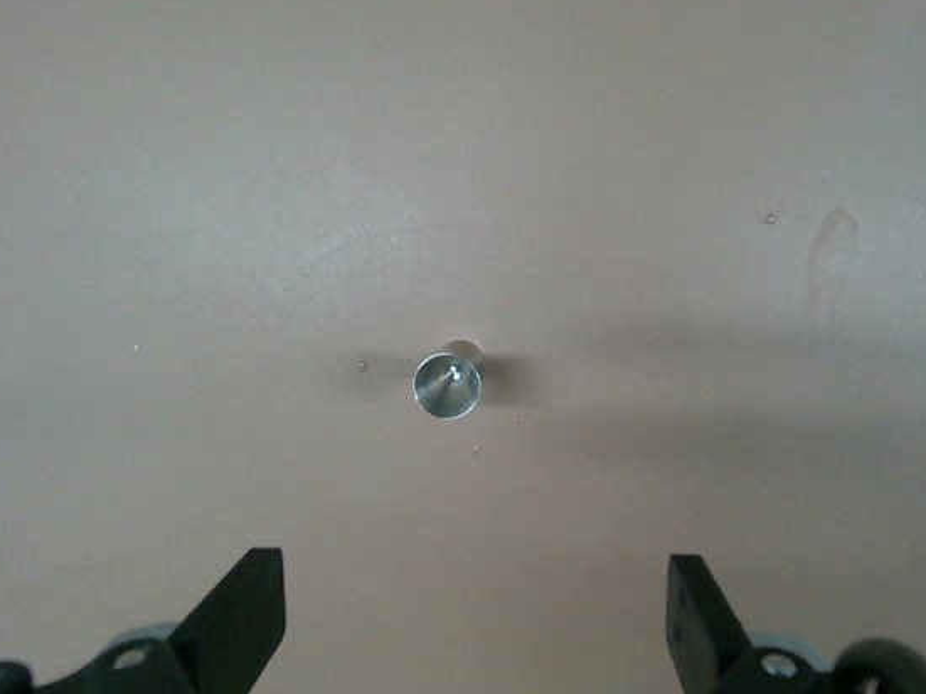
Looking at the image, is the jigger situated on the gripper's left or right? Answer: Left.
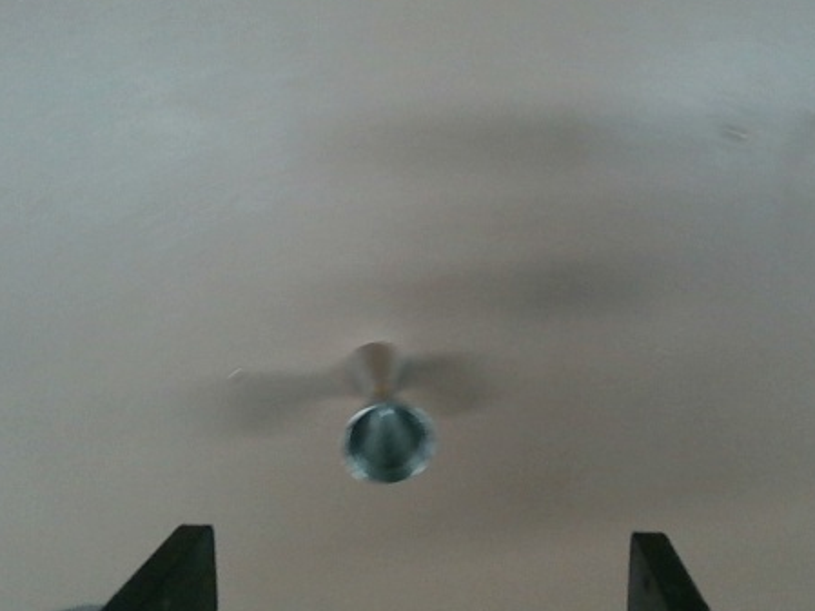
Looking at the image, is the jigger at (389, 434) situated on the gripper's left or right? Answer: Left.
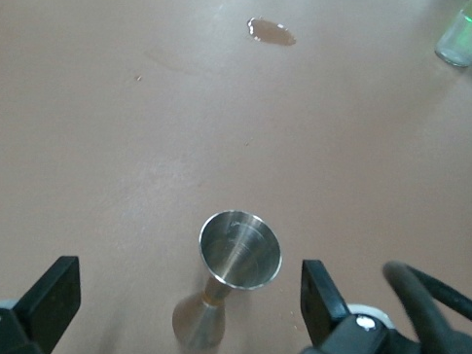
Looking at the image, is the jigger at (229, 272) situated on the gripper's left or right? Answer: Right.
